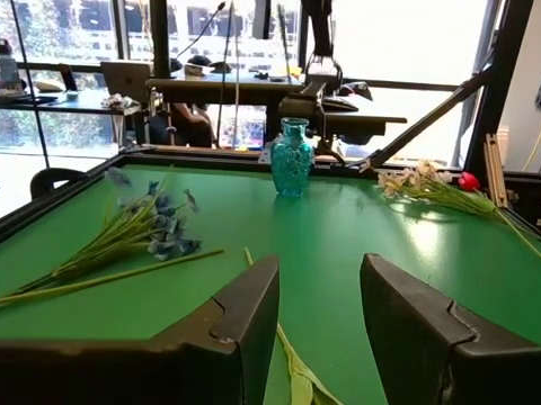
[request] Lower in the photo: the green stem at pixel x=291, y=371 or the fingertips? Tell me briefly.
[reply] The green stem at pixel x=291, y=371 is lower in the photo.
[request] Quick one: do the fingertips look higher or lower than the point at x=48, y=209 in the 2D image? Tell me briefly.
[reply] The fingertips are lower in the 2D image.
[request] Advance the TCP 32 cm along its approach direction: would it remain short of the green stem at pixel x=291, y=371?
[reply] No.
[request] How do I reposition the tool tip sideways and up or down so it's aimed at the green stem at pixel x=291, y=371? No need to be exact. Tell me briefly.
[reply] Just 1 cm to the left and 16 cm down.
